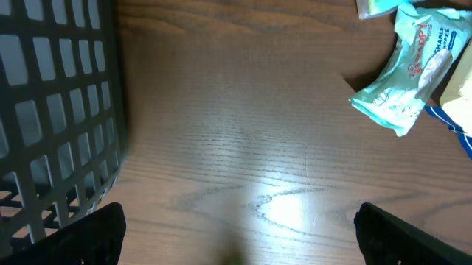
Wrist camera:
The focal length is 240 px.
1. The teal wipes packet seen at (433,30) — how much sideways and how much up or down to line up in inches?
right: 6.4 and up: 2.4
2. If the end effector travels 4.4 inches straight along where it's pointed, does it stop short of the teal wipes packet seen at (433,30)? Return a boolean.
true
